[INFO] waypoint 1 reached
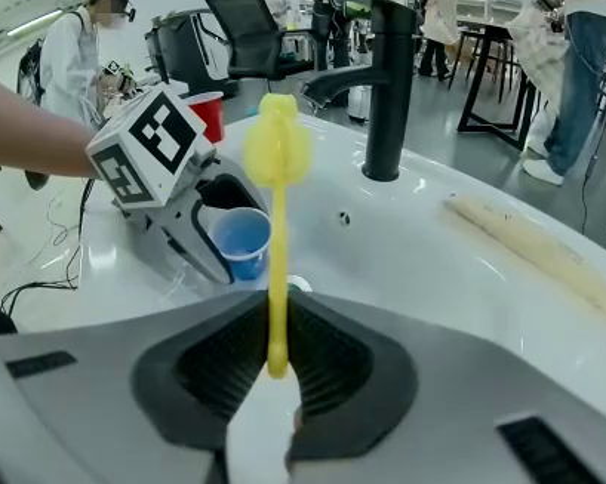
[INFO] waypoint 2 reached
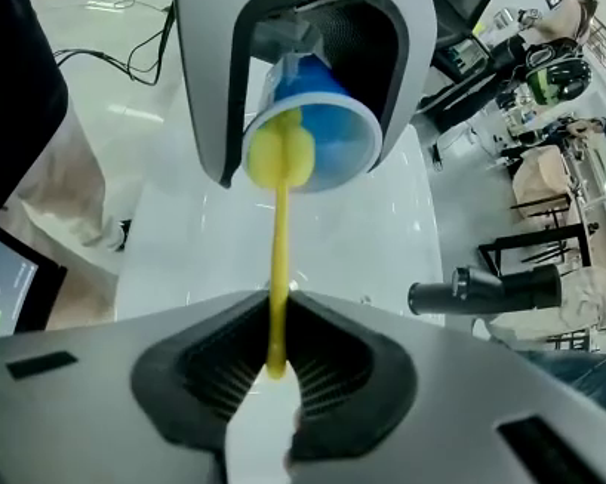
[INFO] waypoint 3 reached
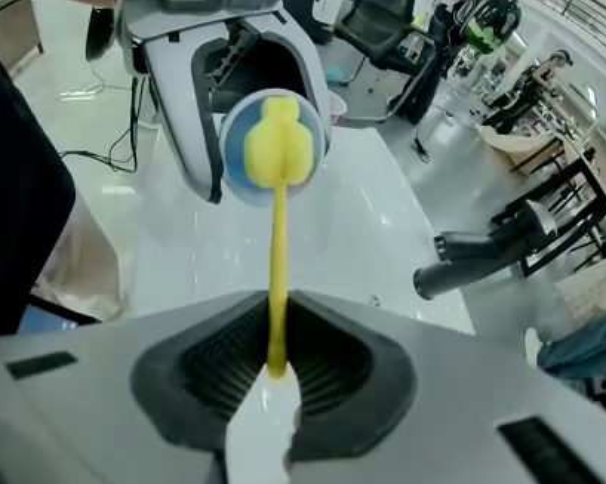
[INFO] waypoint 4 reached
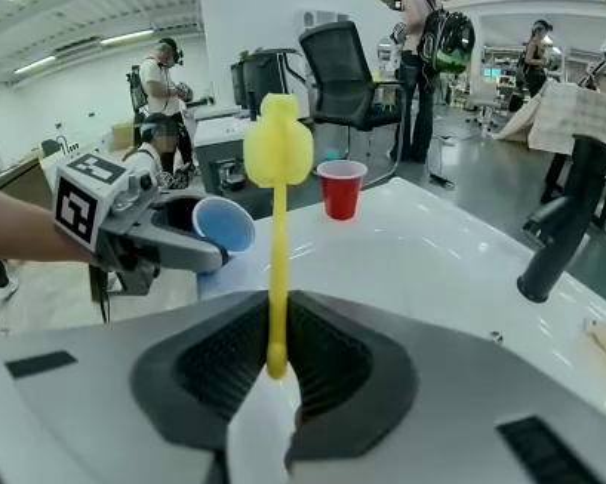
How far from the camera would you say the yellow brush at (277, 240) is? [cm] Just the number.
12
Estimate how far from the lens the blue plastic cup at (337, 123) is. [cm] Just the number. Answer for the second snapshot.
11
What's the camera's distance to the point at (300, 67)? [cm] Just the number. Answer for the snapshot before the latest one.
12
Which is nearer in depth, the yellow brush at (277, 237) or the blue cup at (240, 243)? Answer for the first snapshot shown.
yellow brush
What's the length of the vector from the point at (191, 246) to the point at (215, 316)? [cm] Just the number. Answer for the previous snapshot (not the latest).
18
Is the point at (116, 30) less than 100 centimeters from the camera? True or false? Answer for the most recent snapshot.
false
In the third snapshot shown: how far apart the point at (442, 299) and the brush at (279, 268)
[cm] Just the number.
29
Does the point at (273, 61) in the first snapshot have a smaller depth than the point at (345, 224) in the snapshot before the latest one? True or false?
false
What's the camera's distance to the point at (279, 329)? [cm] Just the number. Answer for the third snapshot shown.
11
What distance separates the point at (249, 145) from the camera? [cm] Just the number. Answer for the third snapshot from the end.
10
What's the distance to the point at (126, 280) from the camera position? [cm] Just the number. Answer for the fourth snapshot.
22
